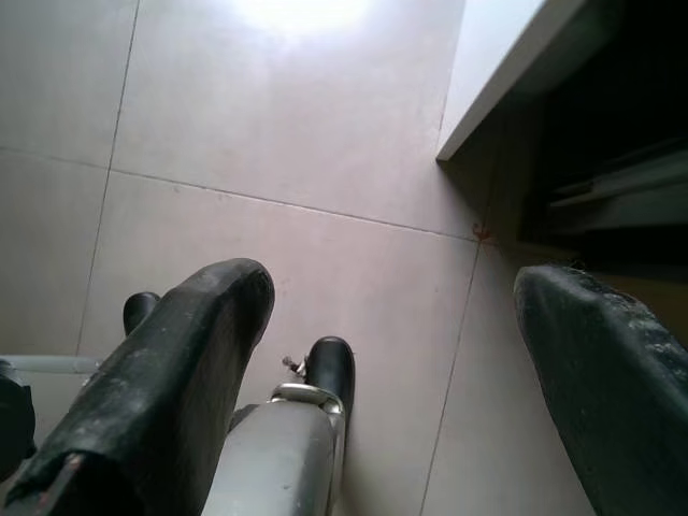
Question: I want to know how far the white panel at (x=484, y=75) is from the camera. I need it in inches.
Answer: ~15.4in

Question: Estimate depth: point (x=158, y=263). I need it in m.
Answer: ~0.704m

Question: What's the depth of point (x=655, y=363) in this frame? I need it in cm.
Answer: ~6.1cm

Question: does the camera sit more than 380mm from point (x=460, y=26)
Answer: Yes

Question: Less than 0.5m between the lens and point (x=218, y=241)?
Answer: No

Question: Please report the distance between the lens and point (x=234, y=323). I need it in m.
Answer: ~0.080m

